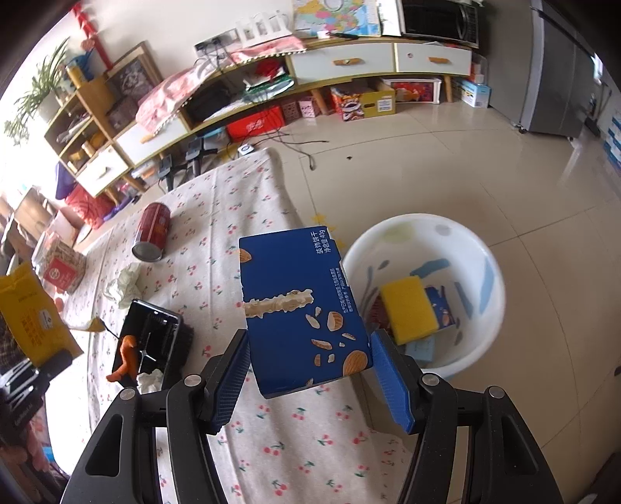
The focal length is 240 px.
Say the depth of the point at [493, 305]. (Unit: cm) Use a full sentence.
The point at [493, 305] lies at roughly 20 centimeters from the camera.
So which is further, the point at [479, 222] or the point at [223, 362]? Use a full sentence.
Seen from the camera, of the point at [479, 222] and the point at [223, 362] the further one is the point at [479, 222].
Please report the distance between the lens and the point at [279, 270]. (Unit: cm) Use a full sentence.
From the lens, the point at [279, 270] is about 13 centimeters away.
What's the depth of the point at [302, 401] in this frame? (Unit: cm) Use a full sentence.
Seen from the camera, the point at [302, 401] lies at a depth of 19 centimeters.
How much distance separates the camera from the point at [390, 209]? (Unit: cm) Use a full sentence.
In camera coordinates, the point at [390, 209] has a depth of 66 centimeters.
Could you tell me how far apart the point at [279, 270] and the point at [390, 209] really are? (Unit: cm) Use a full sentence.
The point at [279, 270] and the point at [390, 209] are 62 centimeters apart.
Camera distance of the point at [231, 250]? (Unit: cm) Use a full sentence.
From where the picture was taken, the point at [231, 250] is about 28 centimeters away.
